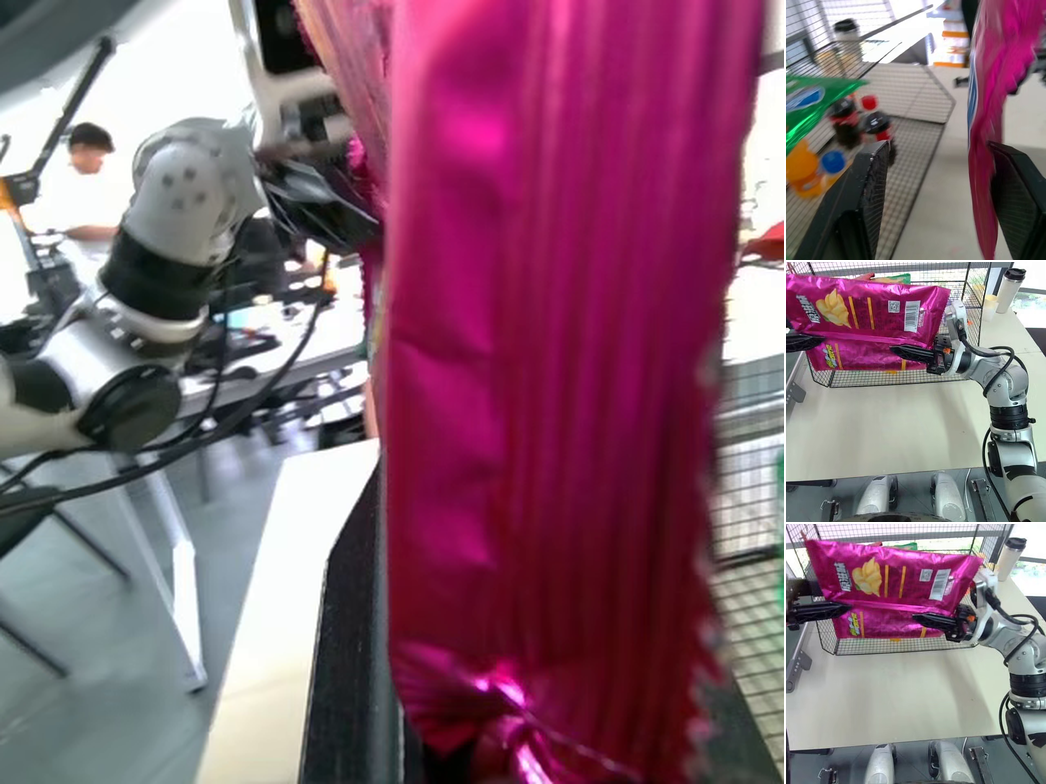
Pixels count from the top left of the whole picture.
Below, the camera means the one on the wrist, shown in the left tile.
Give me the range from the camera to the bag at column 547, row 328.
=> The bag at column 547, row 328 sits about 5.6 centimeters away.
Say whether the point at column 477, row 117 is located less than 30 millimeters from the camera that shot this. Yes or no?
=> no
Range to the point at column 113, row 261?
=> Estimated at 34.6 centimeters.
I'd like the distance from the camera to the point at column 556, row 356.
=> About 5.7 centimeters from the camera.
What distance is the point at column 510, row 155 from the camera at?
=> About 6.4 centimeters from the camera.
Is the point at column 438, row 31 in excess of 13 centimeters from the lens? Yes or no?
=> no
